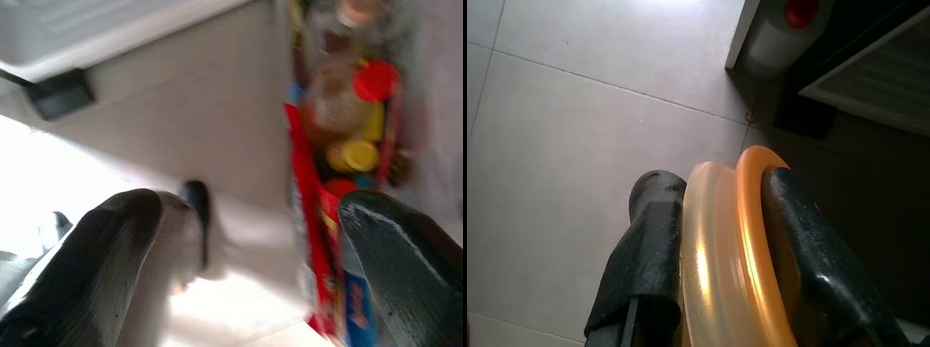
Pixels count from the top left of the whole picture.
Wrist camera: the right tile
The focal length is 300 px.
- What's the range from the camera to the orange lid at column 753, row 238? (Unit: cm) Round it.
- 7 cm.
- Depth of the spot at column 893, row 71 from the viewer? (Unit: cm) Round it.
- 52 cm.
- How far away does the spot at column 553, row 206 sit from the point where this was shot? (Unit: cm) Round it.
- 65 cm.
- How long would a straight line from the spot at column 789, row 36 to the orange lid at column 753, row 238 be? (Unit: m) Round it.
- 0.44 m.
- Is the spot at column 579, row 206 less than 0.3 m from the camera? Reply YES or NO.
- NO.
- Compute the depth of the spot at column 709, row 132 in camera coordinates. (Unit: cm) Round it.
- 65 cm.
